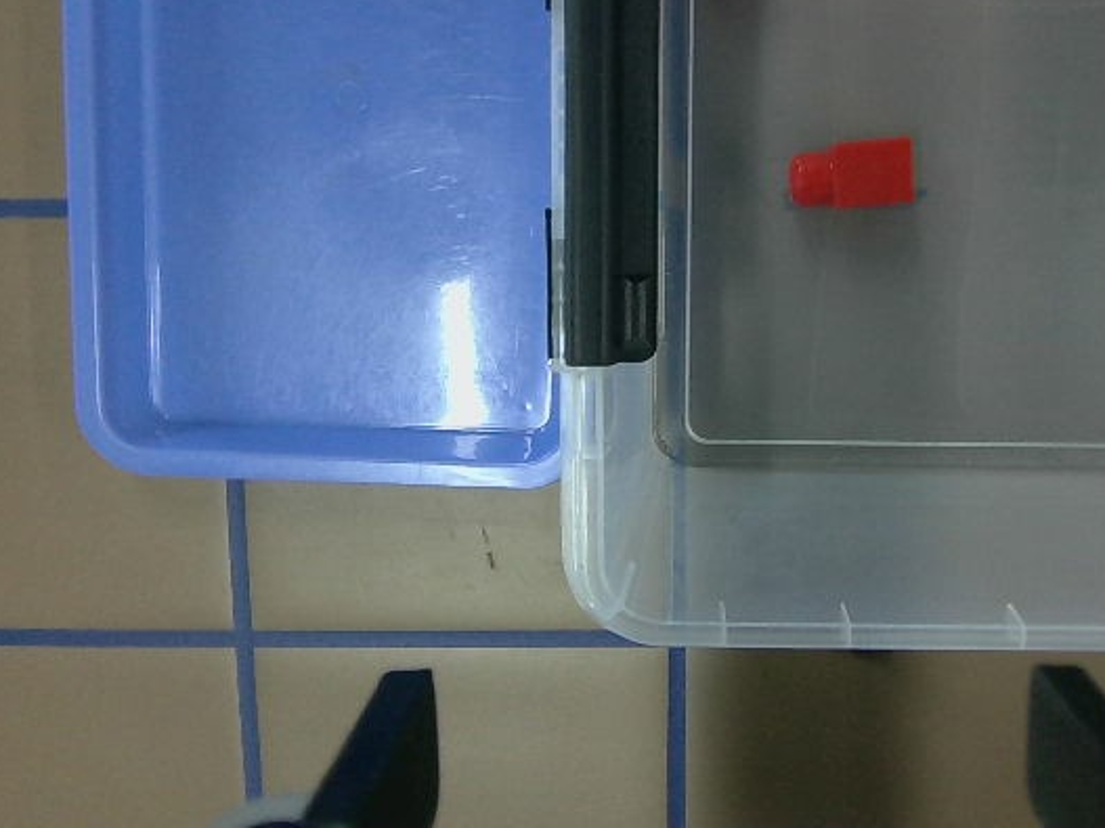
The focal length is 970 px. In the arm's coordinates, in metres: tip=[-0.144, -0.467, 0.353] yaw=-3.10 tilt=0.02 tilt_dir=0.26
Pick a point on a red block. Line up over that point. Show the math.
Red block: at (860, 172)
Going straight down, the gripper lands at: (702, 364)
Gap right in the picture ~ 0.075 m
Gap up in the picture ~ 0.097 m
Picture right, in the arm's axes = (cos(yaw), sin(yaw)) = (cos(-3.10), sin(-3.10)) = (-0.999, -0.042)
Picture up, in the arm's axes = (-sin(yaw), cos(yaw)) = (0.042, -0.999)
Move = gap right * picture right + gap up * picture up = 0.075 * (-0.999, -0.042) + 0.097 * (0.042, -0.999) = (-0.071, -0.100) m
Goal = tip + move = (-0.144, -0.467) + (-0.071, -0.100) = (-0.215, -0.567) m
Distance to move = sqrt((-0.071)**2 + (-0.100)**2) = 0.123 m
Lined up before moving (within 0.02 m)? 0.123 >= 0.02, so no
